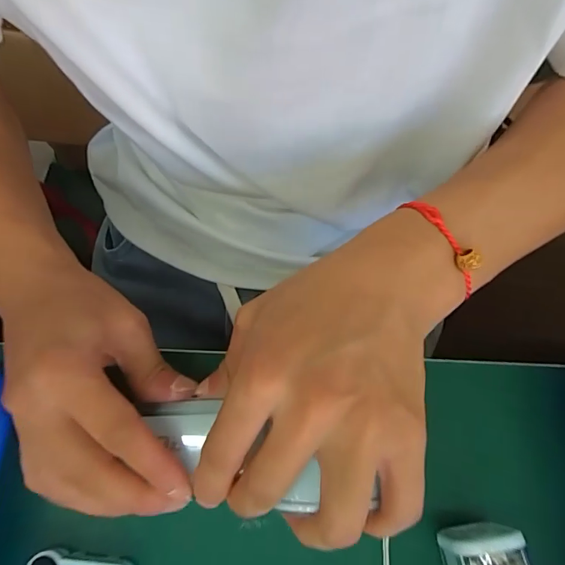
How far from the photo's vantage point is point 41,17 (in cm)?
17.4

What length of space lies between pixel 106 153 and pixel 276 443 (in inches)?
11.71

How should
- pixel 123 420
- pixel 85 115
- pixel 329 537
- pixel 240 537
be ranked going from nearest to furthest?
pixel 329 537 → pixel 123 420 → pixel 240 537 → pixel 85 115

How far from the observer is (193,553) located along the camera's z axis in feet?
0.70

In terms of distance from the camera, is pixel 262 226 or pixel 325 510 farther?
pixel 262 226

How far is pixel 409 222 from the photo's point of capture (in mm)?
177

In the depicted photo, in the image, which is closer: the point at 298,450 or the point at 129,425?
the point at 298,450

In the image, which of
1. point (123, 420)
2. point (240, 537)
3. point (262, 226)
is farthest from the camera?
point (262, 226)

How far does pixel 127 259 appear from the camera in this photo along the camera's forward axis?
357 millimetres

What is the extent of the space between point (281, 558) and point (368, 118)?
23.1 centimetres

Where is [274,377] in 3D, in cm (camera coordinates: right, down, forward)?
(-0.3, 3.3, 14.2)

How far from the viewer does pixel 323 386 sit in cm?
14.1

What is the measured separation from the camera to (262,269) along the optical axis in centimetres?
31.1

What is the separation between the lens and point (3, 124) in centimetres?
26.0

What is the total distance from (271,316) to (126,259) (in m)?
0.23

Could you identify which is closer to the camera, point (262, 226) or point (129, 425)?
point (129, 425)

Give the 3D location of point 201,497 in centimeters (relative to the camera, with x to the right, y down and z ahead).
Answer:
(-3.6, 9.4, 17.6)

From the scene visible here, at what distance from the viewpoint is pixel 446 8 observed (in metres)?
0.17

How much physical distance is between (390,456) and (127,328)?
0.13 metres

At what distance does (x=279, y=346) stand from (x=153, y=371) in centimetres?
8.0

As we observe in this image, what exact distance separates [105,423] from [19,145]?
0.20 meters

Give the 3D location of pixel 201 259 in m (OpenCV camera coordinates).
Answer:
(-0.063, -0.017, 0.320)

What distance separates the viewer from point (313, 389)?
14.1cm
